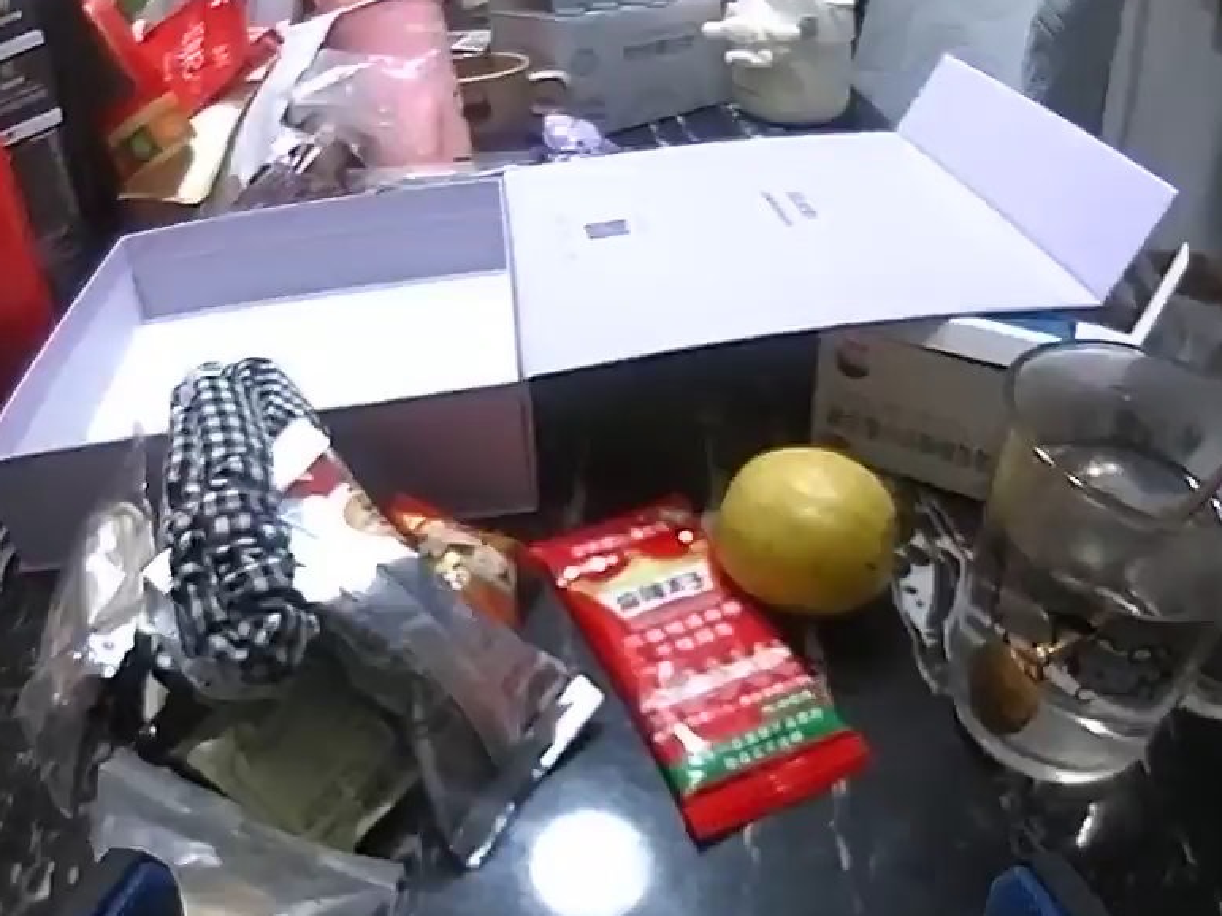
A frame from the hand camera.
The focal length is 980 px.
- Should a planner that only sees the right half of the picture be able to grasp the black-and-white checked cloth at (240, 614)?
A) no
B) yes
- A)
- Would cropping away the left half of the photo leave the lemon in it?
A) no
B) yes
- B)
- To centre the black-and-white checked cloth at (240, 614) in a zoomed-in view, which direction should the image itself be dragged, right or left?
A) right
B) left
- A)
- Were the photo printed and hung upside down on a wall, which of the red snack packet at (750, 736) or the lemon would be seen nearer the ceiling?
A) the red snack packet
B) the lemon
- A)
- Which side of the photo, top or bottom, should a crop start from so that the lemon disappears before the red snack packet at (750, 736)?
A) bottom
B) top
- B)
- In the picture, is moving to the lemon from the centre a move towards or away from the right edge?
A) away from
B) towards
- B)
